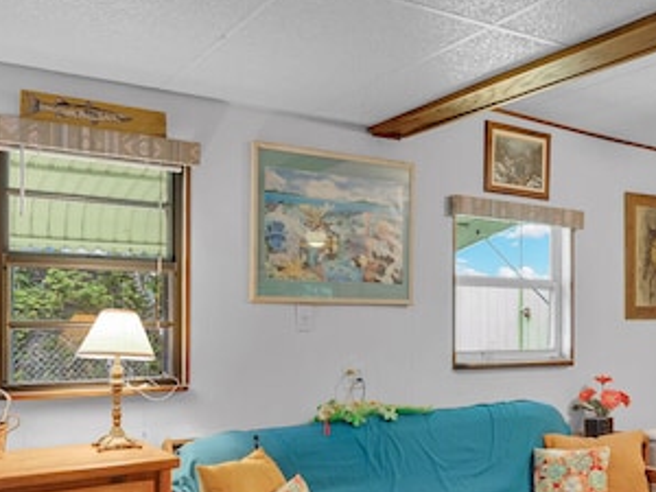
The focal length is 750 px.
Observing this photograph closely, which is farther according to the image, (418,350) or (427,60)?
(418,350)

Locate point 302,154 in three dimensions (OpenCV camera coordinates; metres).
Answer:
(-0.11, -0.42, 3.60)

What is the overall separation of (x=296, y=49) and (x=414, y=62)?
17.5 inches

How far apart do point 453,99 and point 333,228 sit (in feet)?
2.75

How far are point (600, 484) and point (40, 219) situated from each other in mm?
2712

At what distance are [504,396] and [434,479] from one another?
38.3 inches

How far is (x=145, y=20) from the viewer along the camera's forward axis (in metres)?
2.58

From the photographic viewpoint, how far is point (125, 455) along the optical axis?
8.82 ft

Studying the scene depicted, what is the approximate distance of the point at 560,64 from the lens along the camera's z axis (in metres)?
2.82

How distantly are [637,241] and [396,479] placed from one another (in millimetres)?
2527

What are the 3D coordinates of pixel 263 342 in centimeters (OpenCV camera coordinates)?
(-29, 45, 345)

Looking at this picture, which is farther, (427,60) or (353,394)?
(353,394)

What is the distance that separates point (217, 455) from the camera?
296cm

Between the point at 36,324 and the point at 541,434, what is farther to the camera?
the point at 541,434

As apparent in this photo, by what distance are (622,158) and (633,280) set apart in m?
0.79

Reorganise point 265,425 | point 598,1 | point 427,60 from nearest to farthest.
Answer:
point 598,1 < point 427,60 < point 265,425

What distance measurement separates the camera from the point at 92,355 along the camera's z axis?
2.77 m

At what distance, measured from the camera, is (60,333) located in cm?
313

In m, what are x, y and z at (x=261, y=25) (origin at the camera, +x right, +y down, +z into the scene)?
(-0.21, -0.71, 2.60)

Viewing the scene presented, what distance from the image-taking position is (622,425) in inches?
178

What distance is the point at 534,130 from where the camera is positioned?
4.30 meters

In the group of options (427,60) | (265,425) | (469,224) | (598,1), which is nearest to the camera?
(598,1)

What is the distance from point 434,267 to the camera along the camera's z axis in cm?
396
